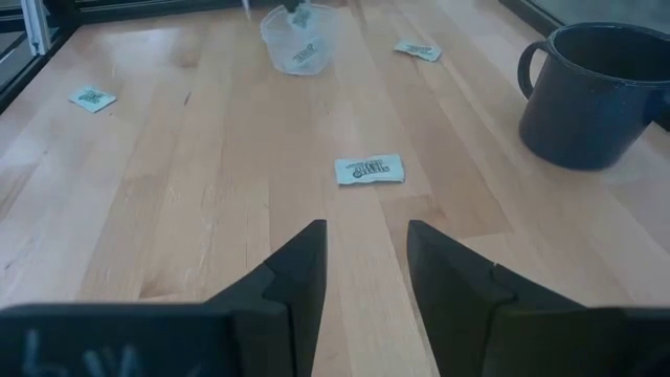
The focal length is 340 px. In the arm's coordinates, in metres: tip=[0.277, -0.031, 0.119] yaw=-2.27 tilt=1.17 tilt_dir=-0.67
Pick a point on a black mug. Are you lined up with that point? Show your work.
Black mug: at (599, 95)
Going straight down, the gripper lands: below the picture
Gap right in the picture ≈ 0.182 m
Gap up in the picture ≈ 0.161 m
Picture right, in the arm's axes = (cos(yaw), sin(yaw)) = (cos(-2.27), sin(-2.27)) = (-0.644, -0.765)
Picture up, in the arm's axes = (-sin(yaw), cos(yaw)) = (0.765, -0.644)
Move = gap right × picture right + gap up × picture up = 0.182 × (-0.644, -0.765) + 0.161 × (0.765, -0.644) = (0.006, -0.243) m
Target = tip + move = (0.277, -0.031) + (0.006, -0.243) = (0.283, -0.274) m
Distance to move = √(0.006² + (-0.243)²) = 0.243 m
Lined up (within 0.02 m)? 0.243 ≥ 0.02, so no
